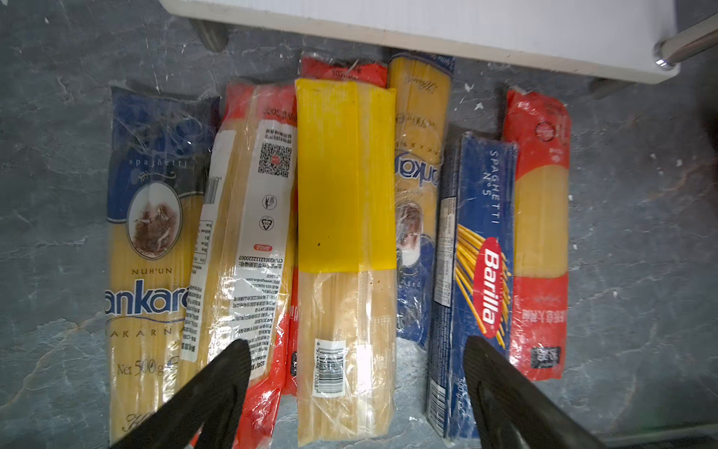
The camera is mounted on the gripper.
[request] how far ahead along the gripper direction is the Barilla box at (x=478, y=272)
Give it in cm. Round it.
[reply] Approx. 12 cm.
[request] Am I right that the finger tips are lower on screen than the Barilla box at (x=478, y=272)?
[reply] Yes.
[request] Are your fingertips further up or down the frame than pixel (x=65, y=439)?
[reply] Up.
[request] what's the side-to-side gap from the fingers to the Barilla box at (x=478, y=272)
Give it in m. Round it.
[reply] Right by 0.11 m.
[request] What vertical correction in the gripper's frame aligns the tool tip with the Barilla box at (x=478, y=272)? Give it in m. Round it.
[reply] Down by 0.06 m.
